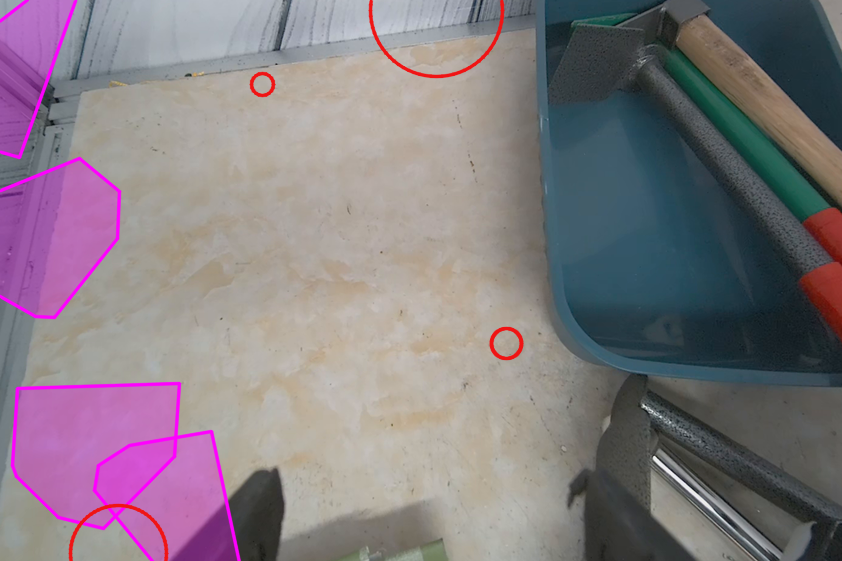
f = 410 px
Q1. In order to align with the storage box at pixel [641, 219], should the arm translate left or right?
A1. Right

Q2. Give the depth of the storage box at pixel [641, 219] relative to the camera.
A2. 35.8 cm

